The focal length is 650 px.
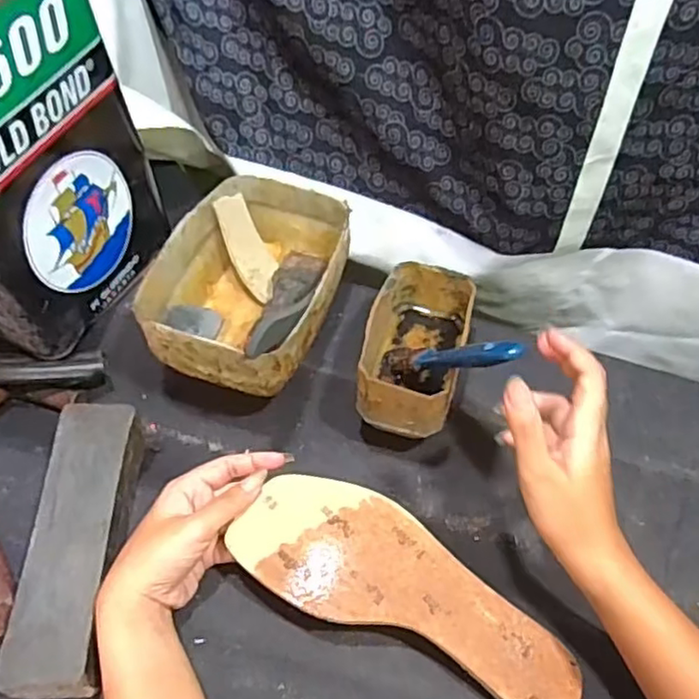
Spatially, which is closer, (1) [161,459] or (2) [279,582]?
(2) [279,582]

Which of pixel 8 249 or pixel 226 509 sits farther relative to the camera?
pixel 8 249

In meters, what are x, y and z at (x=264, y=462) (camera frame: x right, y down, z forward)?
(-0.058, 0.079, 0.448)

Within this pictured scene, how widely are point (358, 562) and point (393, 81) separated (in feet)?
1.491

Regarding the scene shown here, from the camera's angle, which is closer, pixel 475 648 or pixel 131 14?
pixel 475 648

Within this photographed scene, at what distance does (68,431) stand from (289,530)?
0.180m

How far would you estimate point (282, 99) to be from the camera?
72.2cm

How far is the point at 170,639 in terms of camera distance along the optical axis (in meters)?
0.382

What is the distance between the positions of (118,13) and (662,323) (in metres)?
0.636

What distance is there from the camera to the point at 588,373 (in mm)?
365

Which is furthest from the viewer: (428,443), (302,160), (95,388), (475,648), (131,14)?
(302,160)

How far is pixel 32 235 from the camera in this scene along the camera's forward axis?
1.578 ft

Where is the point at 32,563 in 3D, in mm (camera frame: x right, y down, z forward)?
(-200, 137, 414)

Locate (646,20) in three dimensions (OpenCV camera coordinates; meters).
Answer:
(0.225, -0.245, 0.509)

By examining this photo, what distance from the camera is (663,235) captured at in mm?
674

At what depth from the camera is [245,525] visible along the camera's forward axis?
1.370 feet

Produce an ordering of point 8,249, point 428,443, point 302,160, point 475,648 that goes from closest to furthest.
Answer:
point 475,648
point 8,249
point 428,443
point 302,160

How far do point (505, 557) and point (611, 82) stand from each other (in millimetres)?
394

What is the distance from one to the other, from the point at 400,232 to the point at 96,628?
1.644 feet

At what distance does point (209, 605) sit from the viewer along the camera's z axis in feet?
1.398

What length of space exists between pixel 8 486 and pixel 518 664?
380 mm

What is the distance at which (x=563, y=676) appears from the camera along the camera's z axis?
375mm

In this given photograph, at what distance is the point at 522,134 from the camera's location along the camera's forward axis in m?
0.592
